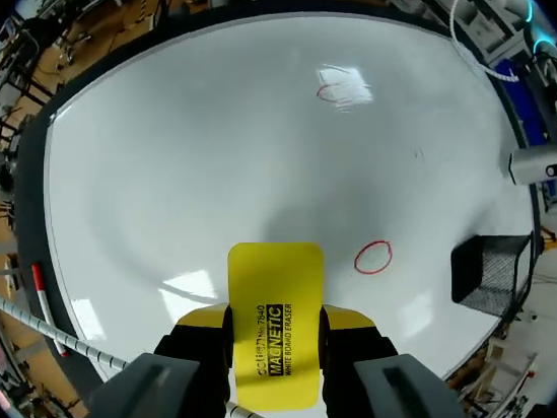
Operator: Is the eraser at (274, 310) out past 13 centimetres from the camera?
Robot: no
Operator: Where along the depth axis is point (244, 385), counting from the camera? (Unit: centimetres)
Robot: From the viewpoint of this photo, point (244, 385) is 8.2 centimetres away.
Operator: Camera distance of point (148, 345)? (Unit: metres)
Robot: The z-distance from the camera to point (148, 345) is 0.153 metres.
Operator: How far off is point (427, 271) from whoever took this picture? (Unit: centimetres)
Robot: The distance between the lens and point (427, 271) is 18.4 centimetres.
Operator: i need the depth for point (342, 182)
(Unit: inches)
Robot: From the lens, point (342, 182) is about 7.2 inches away.
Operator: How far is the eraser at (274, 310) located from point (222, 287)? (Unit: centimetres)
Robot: The Euclidean distance from the eraser at (274, 310) to point (222, 287) measures 9.0 centimetres.
